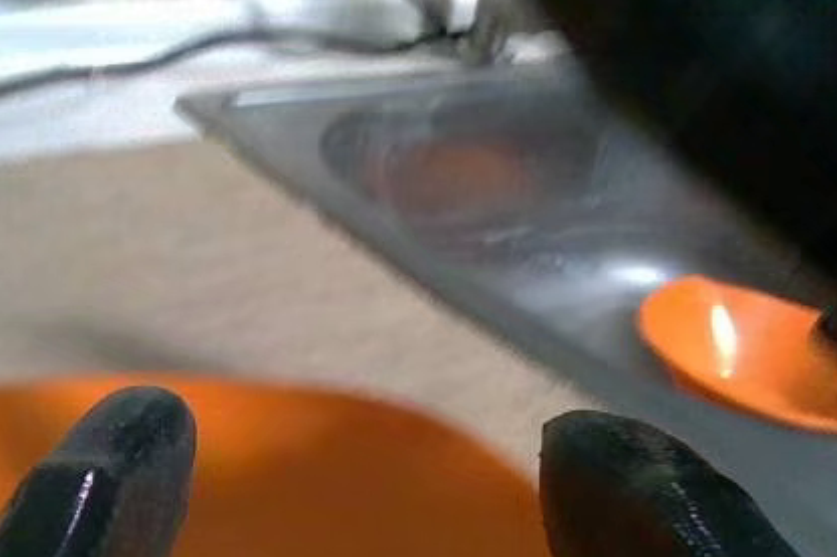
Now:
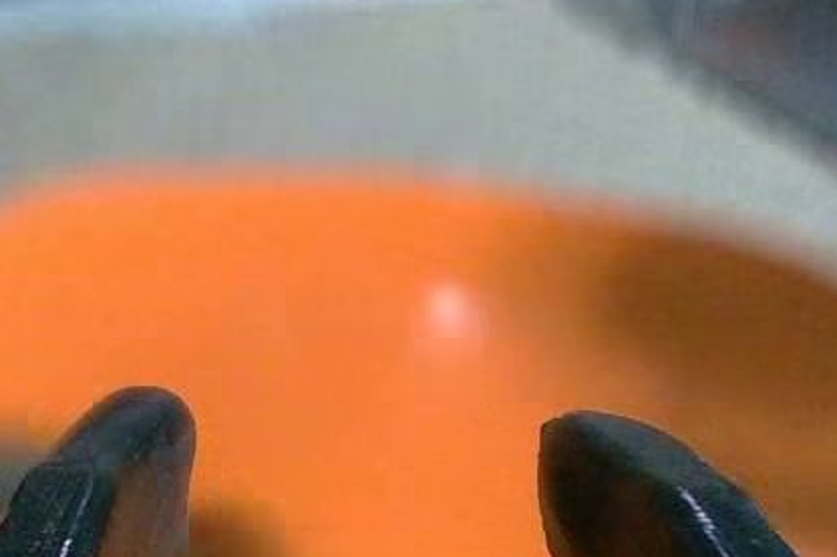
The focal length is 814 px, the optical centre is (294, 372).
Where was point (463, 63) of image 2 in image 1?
[120, 218]
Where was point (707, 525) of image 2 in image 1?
on the gripper
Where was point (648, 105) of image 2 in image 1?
[291, 253]
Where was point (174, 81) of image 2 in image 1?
out of view
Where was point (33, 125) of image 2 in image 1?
out of view
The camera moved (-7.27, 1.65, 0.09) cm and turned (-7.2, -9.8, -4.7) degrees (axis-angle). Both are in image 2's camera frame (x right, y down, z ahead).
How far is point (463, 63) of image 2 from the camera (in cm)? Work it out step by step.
Match in image 1: (120, 218)
Lens distortion: small
Corrected for the turn = (120, 218) rotated by (7.2, 9.8, 4.7) degrees = (276, 105)
Shift in x = 276 − 463 = -187 px
Pixels from centre = 276 − 294 = -18 px
Depth = (focal length × move right − pixels from centre × move ahead) ÷ shift = (814 × (-7.27) − (-18) × 0.09) ÷ (-187) = (-5917.78 − (-1.62)) ÷ (-187) = -5916.16 ÷ (-187) = 31.6 cm
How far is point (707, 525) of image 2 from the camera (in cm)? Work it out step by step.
Match in image 1: it moves with the camera, so can't triangulate
Estimated depth ≈ 7.0 cm
